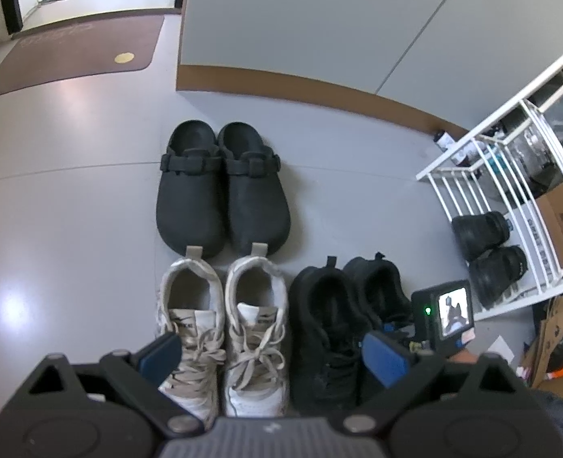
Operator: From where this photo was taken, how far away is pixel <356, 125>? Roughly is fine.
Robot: 0.79 m, roughly.
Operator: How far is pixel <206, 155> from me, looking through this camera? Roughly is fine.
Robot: Maybe 0.48 m.
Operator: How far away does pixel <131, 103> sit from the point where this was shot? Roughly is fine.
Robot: I'd estimate 0.61 m.
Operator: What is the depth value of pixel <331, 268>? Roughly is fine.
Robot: Roughly 0.46 m.
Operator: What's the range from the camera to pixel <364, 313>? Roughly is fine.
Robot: Roughly 0.45 m.
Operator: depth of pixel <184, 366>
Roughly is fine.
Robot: It's about 0.35 m away.
